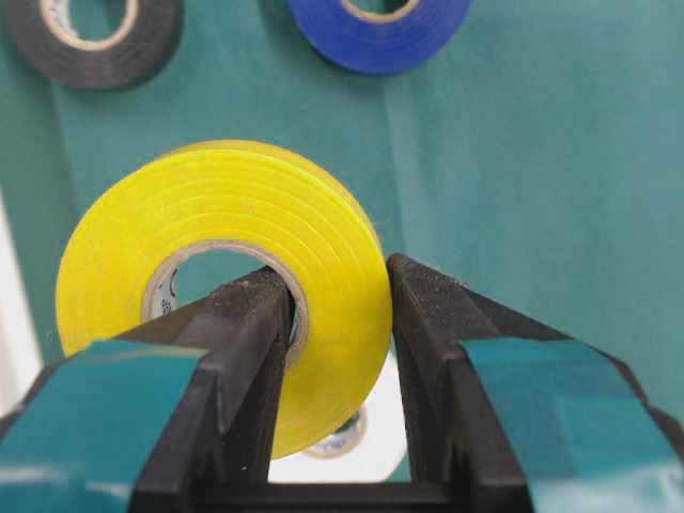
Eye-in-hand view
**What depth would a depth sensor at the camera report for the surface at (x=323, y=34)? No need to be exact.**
About 273 mm

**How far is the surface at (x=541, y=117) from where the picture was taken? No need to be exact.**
About 296 mm

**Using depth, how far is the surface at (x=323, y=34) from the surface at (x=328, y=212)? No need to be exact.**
About 172 mm

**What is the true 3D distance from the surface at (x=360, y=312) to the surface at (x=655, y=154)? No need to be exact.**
About 222 mm

